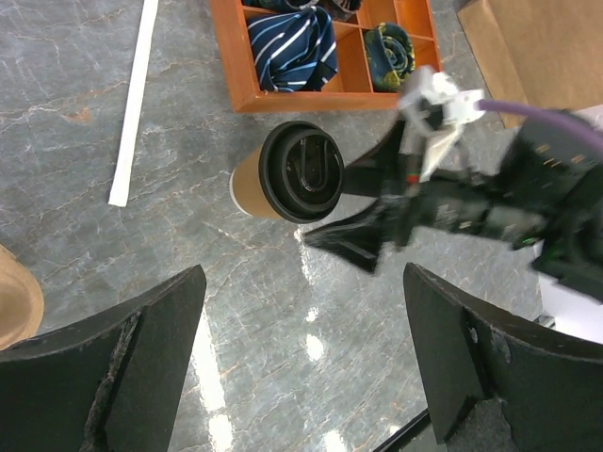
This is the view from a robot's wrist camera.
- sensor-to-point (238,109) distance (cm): 38.5
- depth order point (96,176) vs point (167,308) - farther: point (96,176)
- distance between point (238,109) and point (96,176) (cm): 15.3
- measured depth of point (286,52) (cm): 36.1
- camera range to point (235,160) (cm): 39.0
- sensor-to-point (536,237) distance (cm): 30.8
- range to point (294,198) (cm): 30.3
